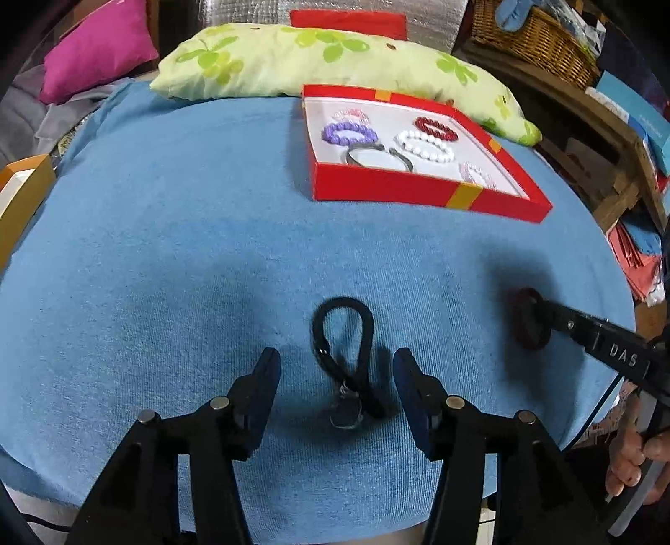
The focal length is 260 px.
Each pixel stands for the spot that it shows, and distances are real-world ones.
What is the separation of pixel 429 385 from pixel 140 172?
0.308 meters

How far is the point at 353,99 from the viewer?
1.050ft

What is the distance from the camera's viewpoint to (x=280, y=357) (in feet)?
0.407

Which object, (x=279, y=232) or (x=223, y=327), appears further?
(x=279, y=232)

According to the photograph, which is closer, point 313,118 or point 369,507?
point 369,507

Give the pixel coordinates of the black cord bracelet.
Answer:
(344, 336)

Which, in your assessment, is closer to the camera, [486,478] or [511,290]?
[486,478]

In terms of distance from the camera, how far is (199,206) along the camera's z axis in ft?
0.560

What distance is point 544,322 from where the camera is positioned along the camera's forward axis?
0.143m

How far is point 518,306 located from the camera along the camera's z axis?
6.09 inches

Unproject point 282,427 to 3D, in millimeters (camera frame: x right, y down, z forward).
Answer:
(-25, 67, 109)

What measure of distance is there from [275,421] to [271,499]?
44 mm

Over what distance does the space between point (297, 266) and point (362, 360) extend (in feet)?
0.218

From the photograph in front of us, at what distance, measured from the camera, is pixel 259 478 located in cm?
9.6

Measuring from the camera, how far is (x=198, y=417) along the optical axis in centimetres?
6.8

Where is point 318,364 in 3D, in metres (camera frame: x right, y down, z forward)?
(-0.008, 0.038, 0.125)

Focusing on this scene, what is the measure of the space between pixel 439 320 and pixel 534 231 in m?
0.187

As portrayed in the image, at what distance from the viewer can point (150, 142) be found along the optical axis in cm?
23.3
